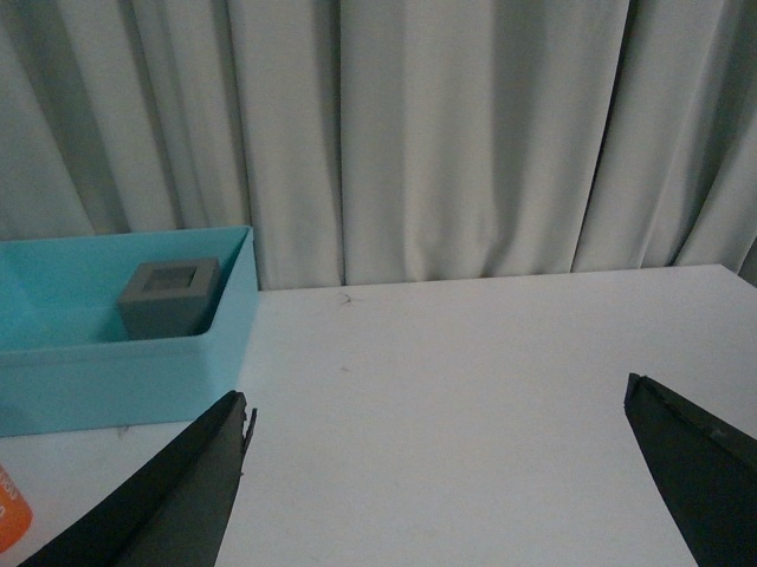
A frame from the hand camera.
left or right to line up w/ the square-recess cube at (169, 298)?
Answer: left
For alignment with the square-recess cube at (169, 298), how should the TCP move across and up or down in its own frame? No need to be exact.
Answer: 23cm to the left; 18cm down
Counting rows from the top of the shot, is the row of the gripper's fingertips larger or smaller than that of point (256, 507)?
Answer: smaller
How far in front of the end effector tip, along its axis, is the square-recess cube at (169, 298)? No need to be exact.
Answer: 34cm
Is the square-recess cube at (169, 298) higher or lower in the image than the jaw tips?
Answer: higher
